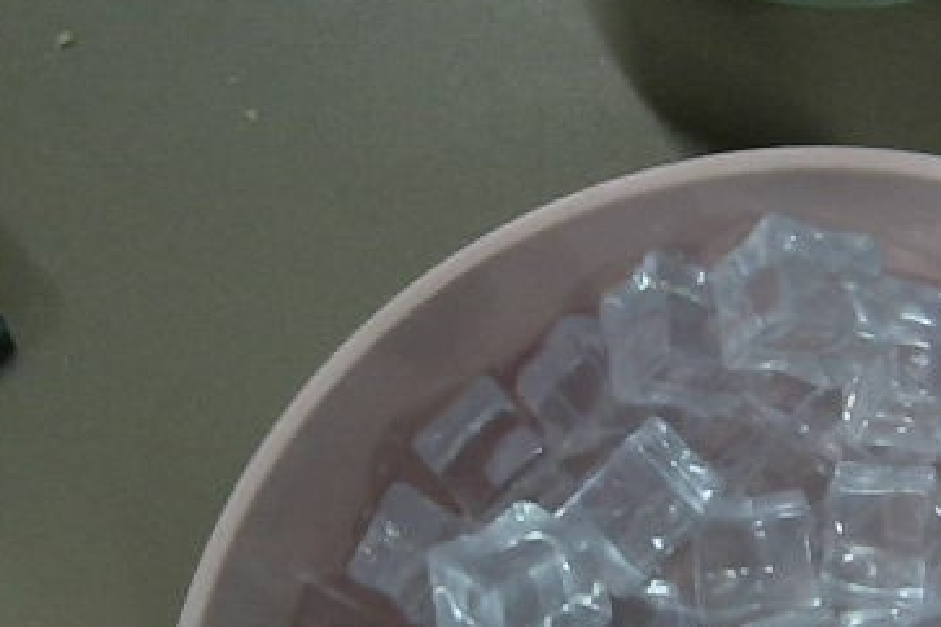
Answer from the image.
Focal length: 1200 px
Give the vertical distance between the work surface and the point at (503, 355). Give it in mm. 63
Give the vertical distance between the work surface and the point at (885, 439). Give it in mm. 58
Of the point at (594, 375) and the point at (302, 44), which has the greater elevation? point at (594, 375)
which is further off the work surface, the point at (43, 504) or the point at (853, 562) point at (853, 562)
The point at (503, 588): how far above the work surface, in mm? 68
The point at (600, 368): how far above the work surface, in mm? 61
